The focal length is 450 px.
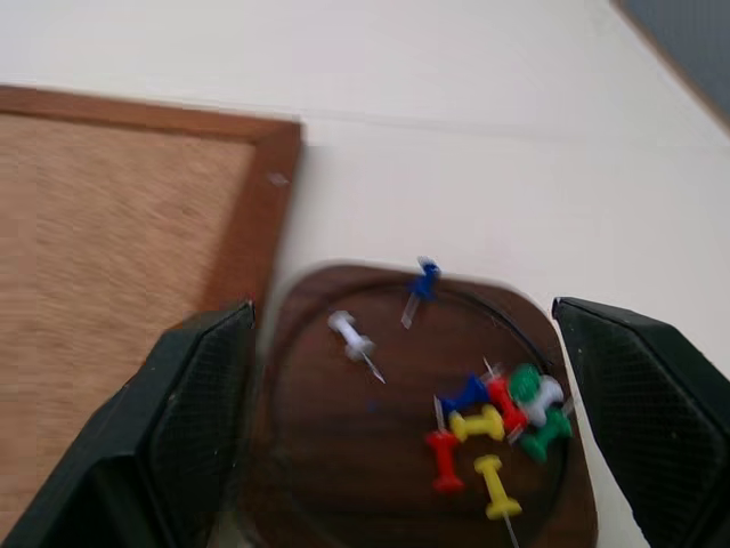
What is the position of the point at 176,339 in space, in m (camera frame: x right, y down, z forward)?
(-0.031, 0.011, 0.075)

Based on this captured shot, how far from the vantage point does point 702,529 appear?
0.060 metres

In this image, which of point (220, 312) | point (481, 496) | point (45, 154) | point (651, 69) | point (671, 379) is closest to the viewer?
point (671, 379)

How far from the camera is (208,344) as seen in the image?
7.5 centimetres

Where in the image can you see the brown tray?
(342, 480)

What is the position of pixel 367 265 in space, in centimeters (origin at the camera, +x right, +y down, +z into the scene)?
(0.3, -0.3, 16.3)

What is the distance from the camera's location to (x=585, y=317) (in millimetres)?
90

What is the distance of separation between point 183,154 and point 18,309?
8.1 cm

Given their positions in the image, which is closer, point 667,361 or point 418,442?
point 667,361

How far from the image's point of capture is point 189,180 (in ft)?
0.550

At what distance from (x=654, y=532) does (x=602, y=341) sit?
31 mm

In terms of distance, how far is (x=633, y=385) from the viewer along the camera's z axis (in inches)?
2.90

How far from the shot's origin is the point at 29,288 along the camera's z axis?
0.132m

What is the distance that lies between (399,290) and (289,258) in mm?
42

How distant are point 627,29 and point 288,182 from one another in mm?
342

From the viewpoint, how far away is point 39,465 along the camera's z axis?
0.102 meters

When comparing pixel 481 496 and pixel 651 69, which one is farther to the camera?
pixel 651 69

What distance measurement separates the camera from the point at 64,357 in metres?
0.119
